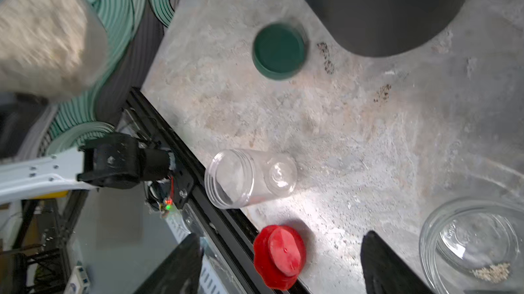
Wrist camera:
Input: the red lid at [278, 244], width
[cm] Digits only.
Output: 7.3
